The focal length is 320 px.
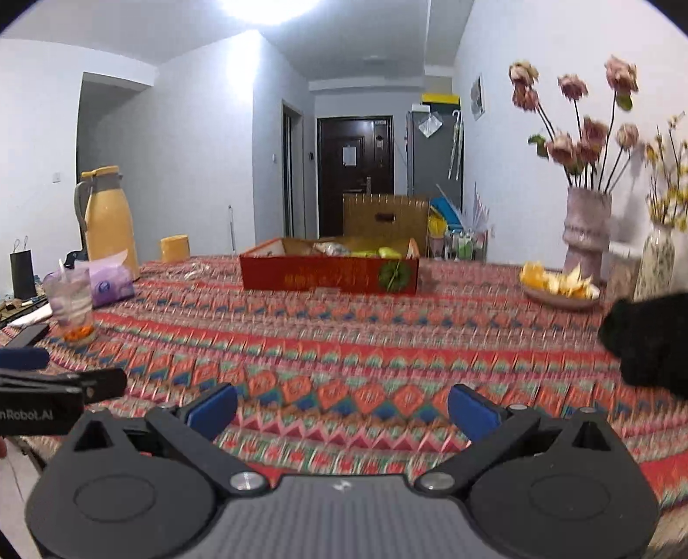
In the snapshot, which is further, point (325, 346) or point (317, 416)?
point (325, 346)

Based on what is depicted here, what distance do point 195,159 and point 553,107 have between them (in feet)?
10.17

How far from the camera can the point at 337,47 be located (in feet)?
10.24

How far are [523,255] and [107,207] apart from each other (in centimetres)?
164.3

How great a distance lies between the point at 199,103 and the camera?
275.5 centimetres

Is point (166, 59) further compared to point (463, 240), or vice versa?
point (166, 59)

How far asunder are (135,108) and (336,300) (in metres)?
3.99

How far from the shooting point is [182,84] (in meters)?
2.72

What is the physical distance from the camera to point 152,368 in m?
0.32

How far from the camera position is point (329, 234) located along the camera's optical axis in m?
5.16

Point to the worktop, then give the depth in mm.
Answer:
(343, 344), 390 mm

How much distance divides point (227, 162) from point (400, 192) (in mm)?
2791

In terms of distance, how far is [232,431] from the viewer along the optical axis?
0.765 feet

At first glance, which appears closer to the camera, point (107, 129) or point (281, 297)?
point (281, 297)

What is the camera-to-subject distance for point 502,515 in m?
0.04

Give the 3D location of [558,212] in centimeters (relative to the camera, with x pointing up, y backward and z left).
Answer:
(27.2, -101.4, -80.5)

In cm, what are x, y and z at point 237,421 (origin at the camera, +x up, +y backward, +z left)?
(-11.9, -24.6, 9.2)

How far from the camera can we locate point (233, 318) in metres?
0.48

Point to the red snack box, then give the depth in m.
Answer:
[328,274], 0.574 m
